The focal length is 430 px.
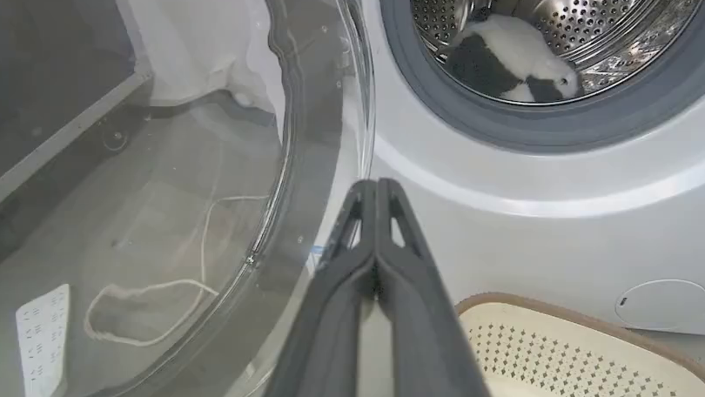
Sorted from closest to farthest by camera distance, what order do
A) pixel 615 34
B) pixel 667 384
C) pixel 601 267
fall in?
pixel 667 384, pixel 601 267, pixel 615 34

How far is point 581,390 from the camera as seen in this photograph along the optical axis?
0.53 metres

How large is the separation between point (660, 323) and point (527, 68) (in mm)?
403

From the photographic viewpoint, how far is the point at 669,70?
39.0 centimetres

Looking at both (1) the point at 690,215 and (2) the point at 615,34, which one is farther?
(2) the point at 615,34

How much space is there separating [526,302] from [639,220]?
0.525ft

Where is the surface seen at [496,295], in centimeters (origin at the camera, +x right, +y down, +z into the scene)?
(17.3, 11.7, 51.2)

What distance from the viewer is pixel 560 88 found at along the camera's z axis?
0.58m

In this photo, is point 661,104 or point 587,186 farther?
point 587,186

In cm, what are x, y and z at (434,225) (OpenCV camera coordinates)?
(10.3, 3.4, 53.8)

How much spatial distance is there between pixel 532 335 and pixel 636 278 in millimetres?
154

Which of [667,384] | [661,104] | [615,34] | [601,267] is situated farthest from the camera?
[615,34]

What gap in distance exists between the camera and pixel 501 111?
1.568 feet

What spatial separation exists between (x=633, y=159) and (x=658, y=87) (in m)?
0.08

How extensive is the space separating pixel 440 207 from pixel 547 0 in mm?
429

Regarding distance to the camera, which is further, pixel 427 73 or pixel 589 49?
pixel 589 49

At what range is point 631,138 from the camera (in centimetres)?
42.2

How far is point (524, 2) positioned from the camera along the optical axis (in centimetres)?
67.9

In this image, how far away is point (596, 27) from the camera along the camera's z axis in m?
0.63

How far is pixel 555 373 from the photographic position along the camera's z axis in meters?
0.54

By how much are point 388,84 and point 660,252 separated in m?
0.38

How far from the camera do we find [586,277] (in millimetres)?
540

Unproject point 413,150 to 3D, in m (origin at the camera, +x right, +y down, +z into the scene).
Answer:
(0.071, -0.057, 0.494)
